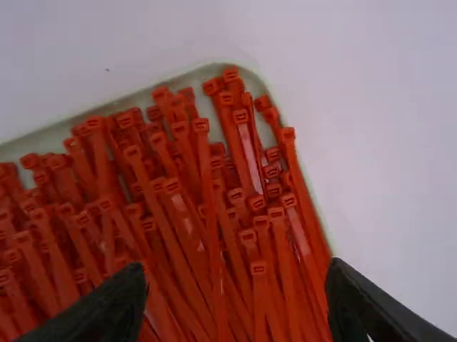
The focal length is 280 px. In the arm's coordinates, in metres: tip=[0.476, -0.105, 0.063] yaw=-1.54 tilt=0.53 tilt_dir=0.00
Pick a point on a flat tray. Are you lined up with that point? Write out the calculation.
Flat tray: pixel (43, 135)
Where the gripper would land: (234, 241)
Gap right in the image ≈ -0.113 m
Gap up in the image ≈ 0.064 m
Image right, in the arm's axes = (cos(yaw), sin(yaw)) = (cos(-1.54), sin(-1.54)) = (0.031, -1.000)
Image up, in the arm's axes = (-sin(yaw), cos(yaw)) = (1.000, 0.031)
Move = gap right × image right + gap up × image up = -0.113 × (0.031, -1.000) + 0.064 × (1.000, 0.031) = (0.060, 0.115) m
New position = tip + move = (0.476, -0.105) + (0.060, 0.115) = (0.536, 0.010) m
Length of the move = √(0.060² + 0.115²) = 0.130 m
Lined up (within 0.02 m)? 0.130 ≥ 0.02, so no
